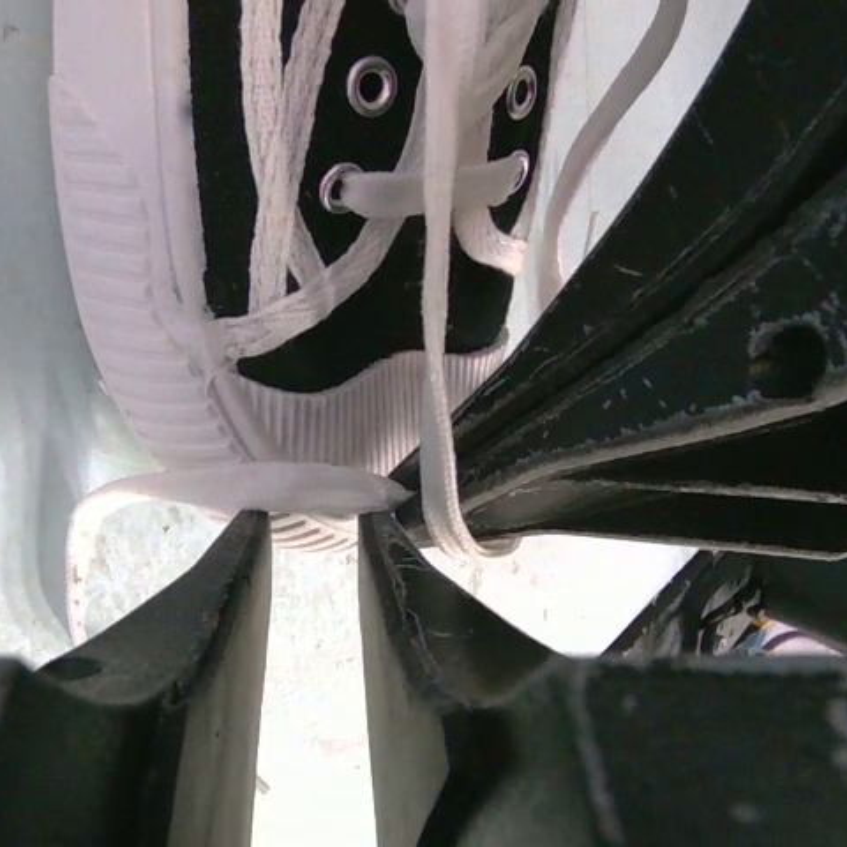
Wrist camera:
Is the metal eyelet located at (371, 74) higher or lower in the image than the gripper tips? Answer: Higher
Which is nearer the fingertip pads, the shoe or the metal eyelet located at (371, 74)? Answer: The shoe
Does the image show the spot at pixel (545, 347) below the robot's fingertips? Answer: No
